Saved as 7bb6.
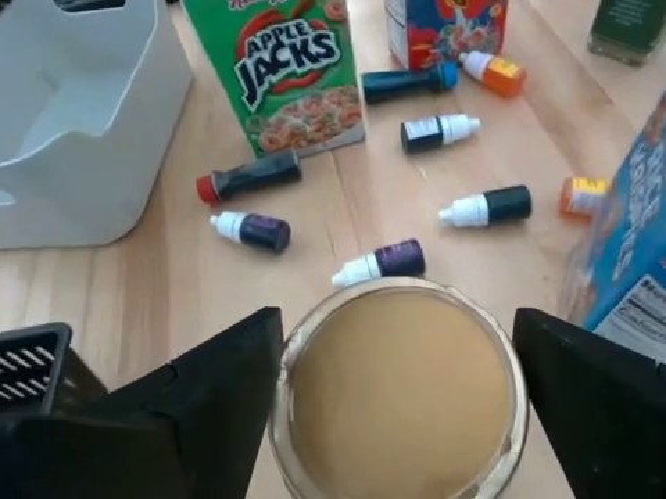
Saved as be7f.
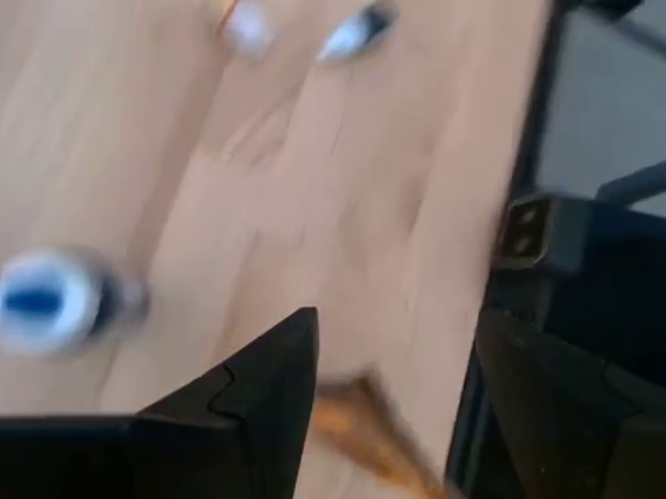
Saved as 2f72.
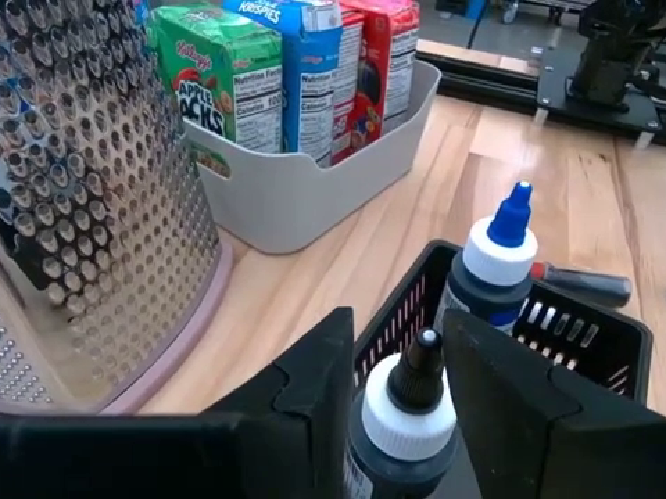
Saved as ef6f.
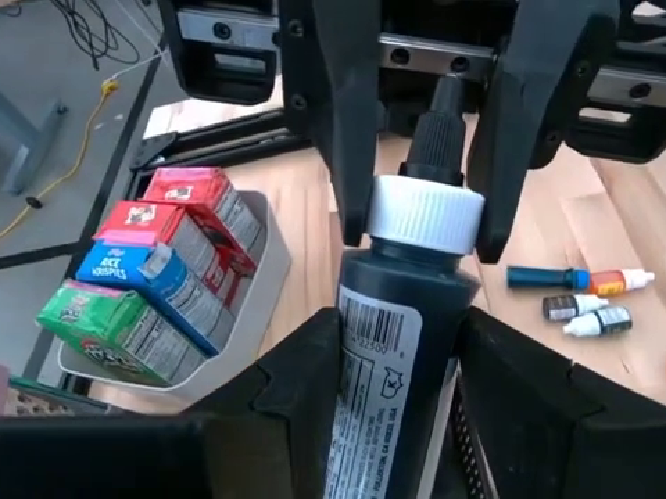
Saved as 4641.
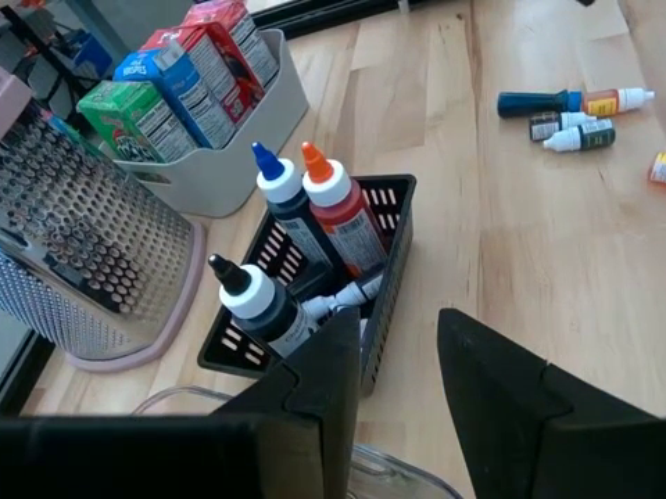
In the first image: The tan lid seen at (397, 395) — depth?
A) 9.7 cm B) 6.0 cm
A

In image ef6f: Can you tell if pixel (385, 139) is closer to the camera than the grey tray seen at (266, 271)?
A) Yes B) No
B

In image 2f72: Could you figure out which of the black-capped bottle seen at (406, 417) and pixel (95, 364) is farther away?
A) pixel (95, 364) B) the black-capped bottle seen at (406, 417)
A

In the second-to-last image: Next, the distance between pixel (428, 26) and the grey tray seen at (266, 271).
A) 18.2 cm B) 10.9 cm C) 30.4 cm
C

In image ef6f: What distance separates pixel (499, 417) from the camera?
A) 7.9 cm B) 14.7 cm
A

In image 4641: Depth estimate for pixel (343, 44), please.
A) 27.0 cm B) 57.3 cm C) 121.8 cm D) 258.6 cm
B

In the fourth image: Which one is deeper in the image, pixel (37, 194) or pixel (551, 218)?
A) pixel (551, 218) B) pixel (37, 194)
B

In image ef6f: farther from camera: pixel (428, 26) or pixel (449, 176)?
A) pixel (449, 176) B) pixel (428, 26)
B

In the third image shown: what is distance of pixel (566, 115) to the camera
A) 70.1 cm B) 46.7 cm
B

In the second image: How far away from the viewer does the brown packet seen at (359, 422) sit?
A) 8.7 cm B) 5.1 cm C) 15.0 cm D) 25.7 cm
D

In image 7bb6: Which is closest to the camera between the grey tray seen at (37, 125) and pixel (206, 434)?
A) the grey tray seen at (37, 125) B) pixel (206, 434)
B

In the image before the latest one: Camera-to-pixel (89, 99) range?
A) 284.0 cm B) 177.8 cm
A

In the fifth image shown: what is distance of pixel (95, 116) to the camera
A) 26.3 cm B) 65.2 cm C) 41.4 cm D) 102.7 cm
C

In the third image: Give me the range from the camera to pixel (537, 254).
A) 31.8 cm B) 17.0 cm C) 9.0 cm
A

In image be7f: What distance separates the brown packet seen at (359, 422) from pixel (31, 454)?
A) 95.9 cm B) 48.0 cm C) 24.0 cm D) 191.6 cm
C

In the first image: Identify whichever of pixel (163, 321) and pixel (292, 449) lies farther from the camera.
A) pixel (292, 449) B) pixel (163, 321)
B

